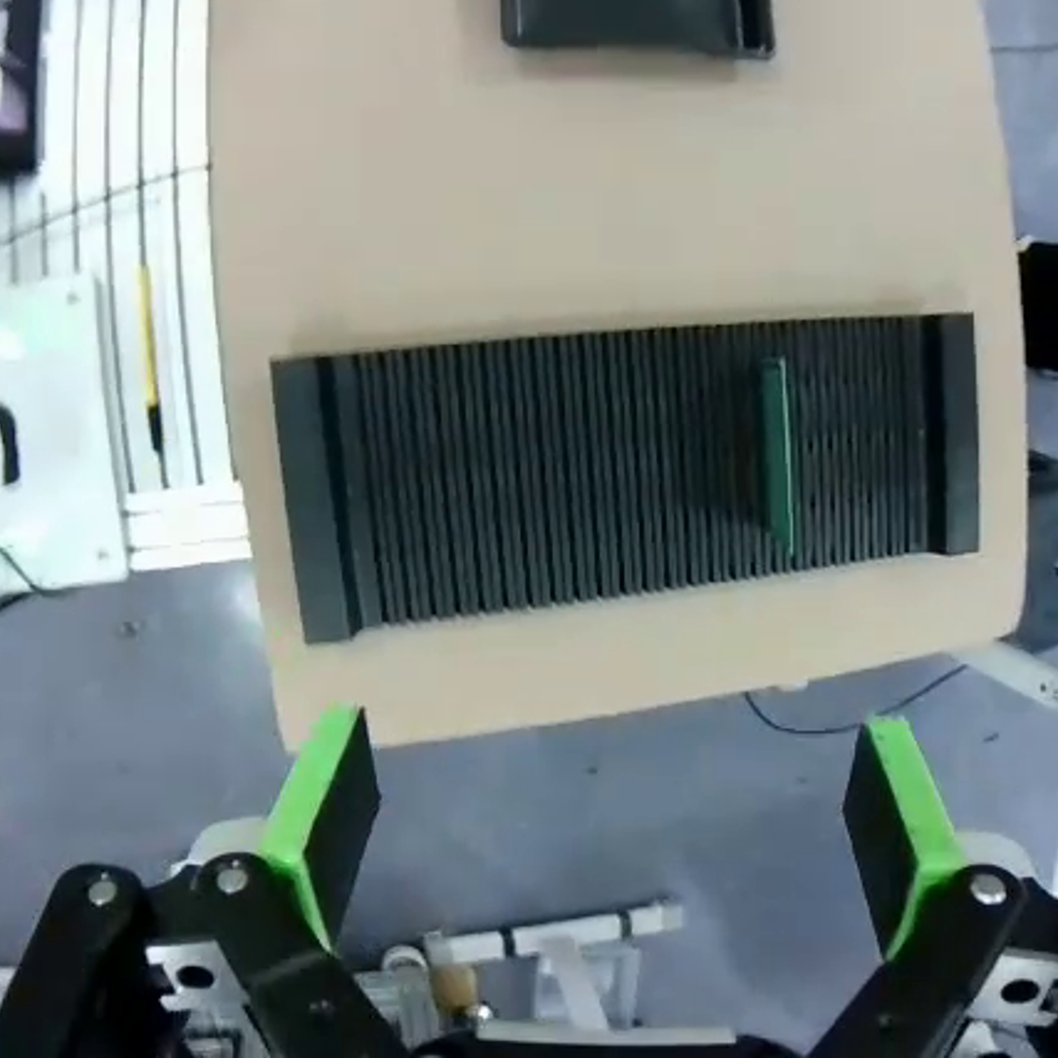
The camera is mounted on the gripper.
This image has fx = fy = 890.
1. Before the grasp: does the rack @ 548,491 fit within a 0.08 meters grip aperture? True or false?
False.
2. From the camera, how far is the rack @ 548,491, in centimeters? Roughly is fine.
Estimated at 57 centimeters.
